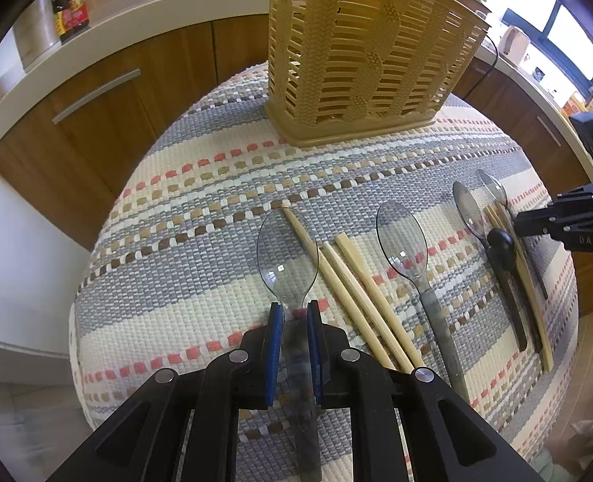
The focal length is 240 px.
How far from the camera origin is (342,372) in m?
0.07

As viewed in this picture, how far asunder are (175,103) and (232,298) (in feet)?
1.04

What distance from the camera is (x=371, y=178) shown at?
0.17 metres

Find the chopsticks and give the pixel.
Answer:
[354,296]

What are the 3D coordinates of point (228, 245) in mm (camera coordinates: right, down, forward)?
(-41, 3, 141)

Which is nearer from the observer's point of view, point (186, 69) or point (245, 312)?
point (245, 312)

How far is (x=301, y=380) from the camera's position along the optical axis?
11.5 centimetres

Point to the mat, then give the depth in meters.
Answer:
(217, 187), 0.156 meters

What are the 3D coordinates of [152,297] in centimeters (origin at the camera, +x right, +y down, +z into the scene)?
(-8.7, 3.3, 12.3)

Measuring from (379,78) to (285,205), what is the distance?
0.377 ft

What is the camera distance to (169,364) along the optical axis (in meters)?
0.11

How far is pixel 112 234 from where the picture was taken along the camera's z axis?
135 mm

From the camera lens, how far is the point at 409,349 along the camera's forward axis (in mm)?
124

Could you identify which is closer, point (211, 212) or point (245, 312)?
point (245, 312)

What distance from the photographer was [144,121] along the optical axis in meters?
0.28

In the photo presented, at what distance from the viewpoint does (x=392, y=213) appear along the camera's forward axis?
0.531 feet

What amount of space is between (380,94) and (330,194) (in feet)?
0.30

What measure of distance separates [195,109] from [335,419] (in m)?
0.27

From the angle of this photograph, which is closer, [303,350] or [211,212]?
[303,350]
